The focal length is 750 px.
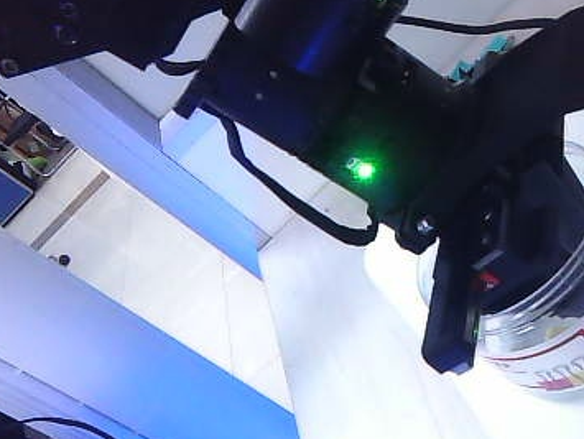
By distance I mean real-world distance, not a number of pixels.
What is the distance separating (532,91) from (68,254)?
4484 mm

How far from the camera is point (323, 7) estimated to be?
0.795 feet

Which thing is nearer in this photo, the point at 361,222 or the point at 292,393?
the point at 292,393

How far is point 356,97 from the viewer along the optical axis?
0.870 ft

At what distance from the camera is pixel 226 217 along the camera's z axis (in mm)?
766

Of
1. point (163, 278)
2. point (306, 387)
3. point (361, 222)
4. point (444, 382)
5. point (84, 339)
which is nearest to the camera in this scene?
point (444, 382)

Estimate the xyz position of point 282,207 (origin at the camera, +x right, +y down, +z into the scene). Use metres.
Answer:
(-0.010, -0.012, 0.770)

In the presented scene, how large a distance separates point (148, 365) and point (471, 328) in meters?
0.62

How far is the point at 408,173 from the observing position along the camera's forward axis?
271 millimetres

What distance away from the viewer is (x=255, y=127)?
0.27 metres

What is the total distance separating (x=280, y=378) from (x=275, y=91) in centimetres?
182.7

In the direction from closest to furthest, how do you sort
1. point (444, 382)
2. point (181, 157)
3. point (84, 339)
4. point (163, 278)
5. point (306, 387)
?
point (444, 382), point (306, 387), point (181, 157), point (84, 339), point (163, 278)

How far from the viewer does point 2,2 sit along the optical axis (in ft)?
0.82

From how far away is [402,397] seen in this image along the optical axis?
1.604 feet

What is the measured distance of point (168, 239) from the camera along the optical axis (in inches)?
135.01

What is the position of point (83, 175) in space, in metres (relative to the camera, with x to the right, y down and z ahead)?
(-1.353, -0.286, 5.139)

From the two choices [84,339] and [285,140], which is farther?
[84,339]

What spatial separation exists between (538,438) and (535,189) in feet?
0.40

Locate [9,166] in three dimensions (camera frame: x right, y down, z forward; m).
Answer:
(-1.860, -0.343, 5.285)

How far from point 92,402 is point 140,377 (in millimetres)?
54

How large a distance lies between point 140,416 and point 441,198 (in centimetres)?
61.0

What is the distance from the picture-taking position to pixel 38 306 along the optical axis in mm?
766
